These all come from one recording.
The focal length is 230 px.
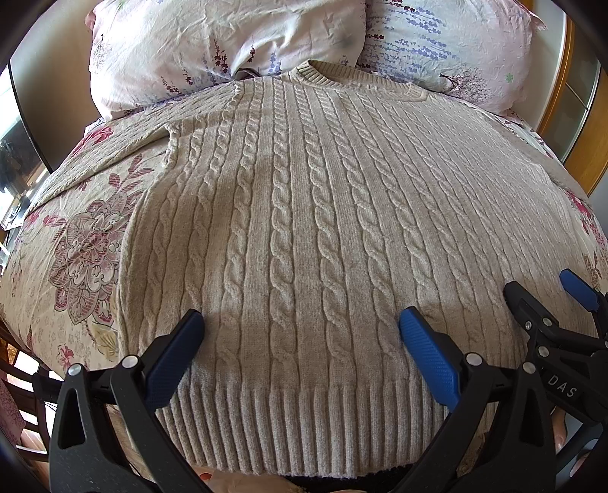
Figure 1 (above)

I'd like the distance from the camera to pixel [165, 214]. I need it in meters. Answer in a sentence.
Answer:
From where the picture was taken, pixel [165, 214] is about 0.129 m away.
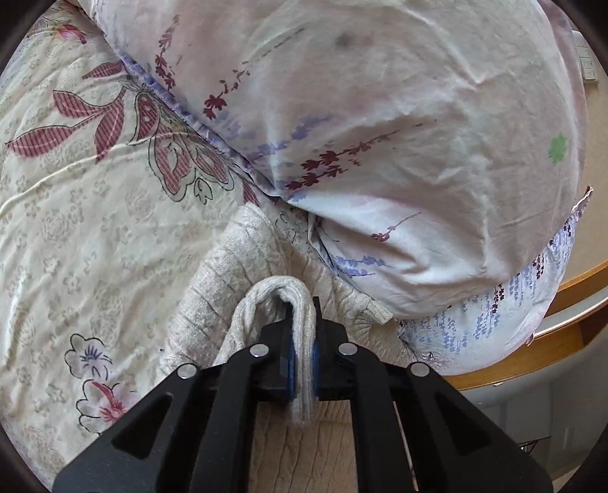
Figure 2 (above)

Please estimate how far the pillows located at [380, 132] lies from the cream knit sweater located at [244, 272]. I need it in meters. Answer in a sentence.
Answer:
From the pillows located at [380, 132] to the cream knit sweater located at [244, 272] it is 0.086 m.
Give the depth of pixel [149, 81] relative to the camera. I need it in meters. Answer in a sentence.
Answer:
From where the picture was taken, pixel [149, 81] is about 0.084 m away.
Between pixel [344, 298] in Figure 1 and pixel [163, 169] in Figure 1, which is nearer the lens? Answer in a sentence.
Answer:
Of pixel [344, 298] in Figure 1 and pixel [163, 169] in Figure 1, the one nearer the lens is pixel [344, 298] in Figure 1.
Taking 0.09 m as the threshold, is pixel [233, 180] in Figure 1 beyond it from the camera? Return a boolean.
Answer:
true
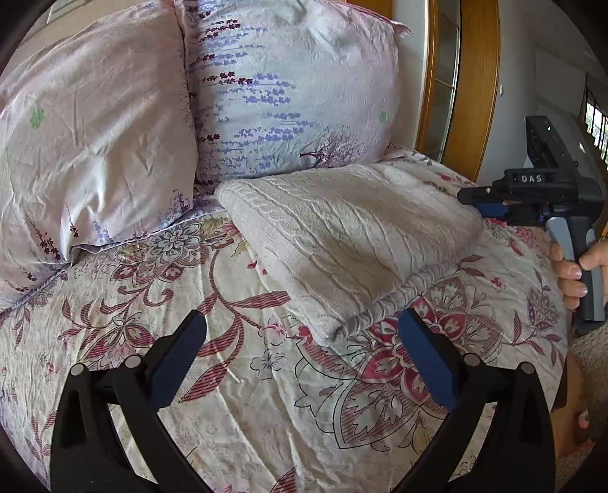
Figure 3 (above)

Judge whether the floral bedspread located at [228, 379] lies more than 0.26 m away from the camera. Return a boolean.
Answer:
false
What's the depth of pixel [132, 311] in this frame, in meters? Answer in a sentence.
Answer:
The distance between the lens and pixel [132, 311] is 0.173 m.
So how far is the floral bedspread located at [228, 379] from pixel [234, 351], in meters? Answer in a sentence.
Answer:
The direct distance between the floral bedspread located at [228, 379] and pixel [234, 351] works out to 0.024 m.
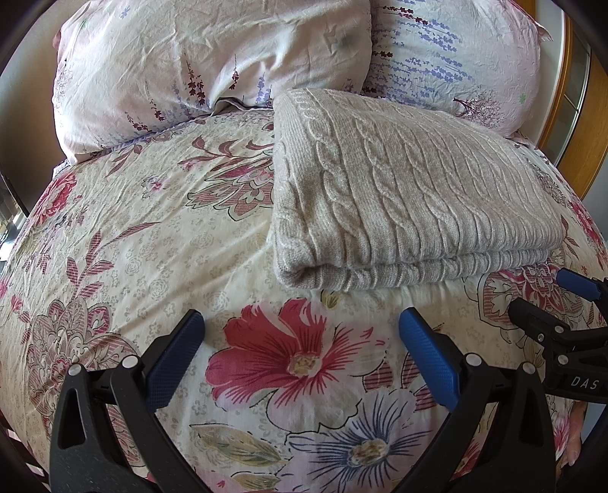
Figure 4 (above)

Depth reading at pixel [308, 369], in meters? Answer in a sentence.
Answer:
Pixel [308, 369] appears at a camera distance of 0.094 m.
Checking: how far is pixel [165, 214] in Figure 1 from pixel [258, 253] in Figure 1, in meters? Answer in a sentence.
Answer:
Taking depth into account, pixel [165, 214] in Figure 1 and pixel [258, 253] in Figure 1 are 0.068 m apart.
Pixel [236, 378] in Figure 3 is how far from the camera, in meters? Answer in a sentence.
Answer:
Measured from the camera, pixel [236, 378] in Figure 3 is 0.136 m away.
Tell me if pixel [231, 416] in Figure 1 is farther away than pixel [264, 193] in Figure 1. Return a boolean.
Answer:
false
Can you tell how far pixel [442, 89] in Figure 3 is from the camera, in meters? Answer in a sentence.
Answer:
Relative to the camera, pixel [442, 89] in Figure 3 sits at a depth of 1.035 m.
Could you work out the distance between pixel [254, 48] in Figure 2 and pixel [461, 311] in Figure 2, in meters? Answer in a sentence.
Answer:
A straight line from pixel [254, 48] in Figure 2 to pixel [461, 311] in Figure 2 would be 0.358 m long.
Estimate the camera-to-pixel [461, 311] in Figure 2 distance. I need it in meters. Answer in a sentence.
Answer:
The estimated depth of pixel [461, 311] in Figure 2 from the camera is 0.266 m.
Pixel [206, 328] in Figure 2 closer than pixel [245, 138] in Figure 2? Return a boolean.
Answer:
true
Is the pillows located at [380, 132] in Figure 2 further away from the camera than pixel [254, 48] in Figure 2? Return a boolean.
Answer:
true
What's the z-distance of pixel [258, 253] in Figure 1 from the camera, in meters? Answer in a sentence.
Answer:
In camera coordinates, pixel [258, 253] in Figure 1 has a depth of 0.127 m.
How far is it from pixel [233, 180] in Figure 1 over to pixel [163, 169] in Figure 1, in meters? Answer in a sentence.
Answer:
Between pixel [233, 180] in Figure 1 and pixel [163, 169] in Figure 1, the distance is 0.095 m.
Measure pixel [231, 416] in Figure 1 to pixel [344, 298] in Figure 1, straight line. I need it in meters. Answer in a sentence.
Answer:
The actual distance between pixel [231, 416] in Figure 1 and pixel [344, 298] in Figure 1 is close to 0.079 m.
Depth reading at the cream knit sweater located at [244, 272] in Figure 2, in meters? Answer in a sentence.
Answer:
The distance from the camera to the cream knit sweater located at [244, 272] in Figure 2 is 0.102 m.
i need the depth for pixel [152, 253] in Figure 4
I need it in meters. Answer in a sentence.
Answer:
Along the camera's viewing axis, pixel [152, 253] in Figure 4 is 0.130 m out.
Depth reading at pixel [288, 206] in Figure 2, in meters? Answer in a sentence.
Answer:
The distance from the camera to pixel [288, 206] in Figure 2 is 0.164 m.
